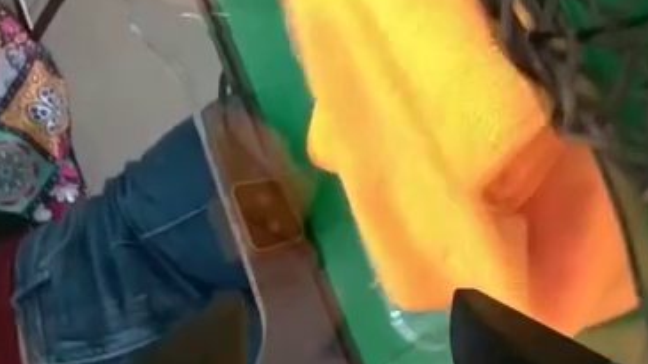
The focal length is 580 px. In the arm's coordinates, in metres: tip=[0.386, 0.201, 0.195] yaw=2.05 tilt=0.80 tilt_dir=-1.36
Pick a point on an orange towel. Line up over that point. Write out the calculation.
Orange towel: at (483, 210)
Spot straight below the gripper: (604, 226)
Error right in the picture ≈ -0.027 m
Error up in the picture ≈ 0.006 m
Picture right, in the arm's axes = (cos(yaw), sin(yaw)) = (cos(2.05), sin(2.05)) = (-0.461, 0.887)
Picture up, in the arm's axes = (-sin(yaw), cos(yaw)) = (-0.887, -0.461)
Move = error right × picture right + error up × picture up = -0.027 × (-0.461, 0.887) + 0.006 × (-0.887, -0.461) = (0.007, -0.027) m
New position = tip + move = (0.386, 0.201) + (0.007, -0.027) = (0.393, 0.174) m
Distance to move = √(0.007² + (-0.027)²) = 0.028 m
Lined up before moving (within 0.02 m)? 0.028 ≥ 0.02, so no
